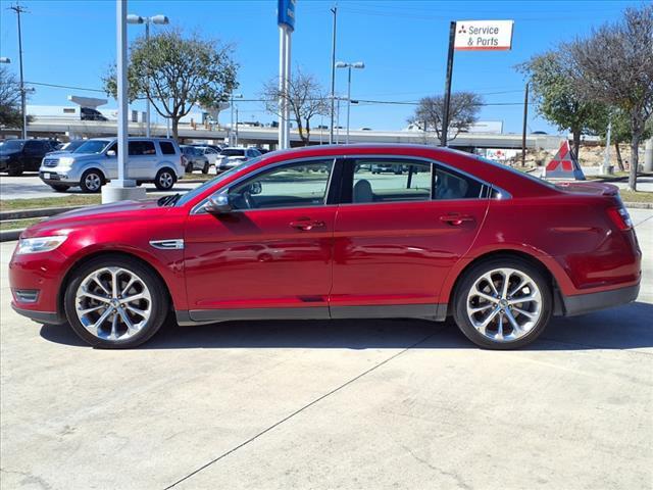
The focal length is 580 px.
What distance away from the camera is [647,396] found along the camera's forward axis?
3732 mm

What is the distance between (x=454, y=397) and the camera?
147 inches

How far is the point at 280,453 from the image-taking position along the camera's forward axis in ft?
10.1

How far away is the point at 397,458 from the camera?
3014 millimetres

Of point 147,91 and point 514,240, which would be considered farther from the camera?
point 147,91

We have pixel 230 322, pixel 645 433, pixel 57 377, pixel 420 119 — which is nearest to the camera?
pixel 645 433

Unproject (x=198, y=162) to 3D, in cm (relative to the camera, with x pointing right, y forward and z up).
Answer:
(-761, 3469, 488)

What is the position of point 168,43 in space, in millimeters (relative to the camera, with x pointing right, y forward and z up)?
(-7542, 27922, 9641)

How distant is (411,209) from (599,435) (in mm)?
2024

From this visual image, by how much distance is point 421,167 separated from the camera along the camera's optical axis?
4.63 m

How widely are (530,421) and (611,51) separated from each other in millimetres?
20301

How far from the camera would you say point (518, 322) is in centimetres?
460

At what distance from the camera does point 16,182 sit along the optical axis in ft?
75.5

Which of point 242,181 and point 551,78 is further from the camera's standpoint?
point 551,78

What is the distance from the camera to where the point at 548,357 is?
4.45m

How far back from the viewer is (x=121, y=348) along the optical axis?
4660 millimetres

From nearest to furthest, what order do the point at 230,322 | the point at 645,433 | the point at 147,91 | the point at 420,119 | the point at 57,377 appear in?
the point at 645,433
the point at 57,377
the point at 230,322
the point at 147,91
the point at 420,119

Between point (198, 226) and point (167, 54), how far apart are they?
25819 mm

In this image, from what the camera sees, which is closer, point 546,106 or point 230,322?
point 230,322

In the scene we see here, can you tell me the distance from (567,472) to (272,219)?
261cm

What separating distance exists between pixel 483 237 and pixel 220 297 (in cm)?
207

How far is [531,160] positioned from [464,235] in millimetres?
70937

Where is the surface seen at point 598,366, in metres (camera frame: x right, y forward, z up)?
(1.97, 4.24, -0.89)
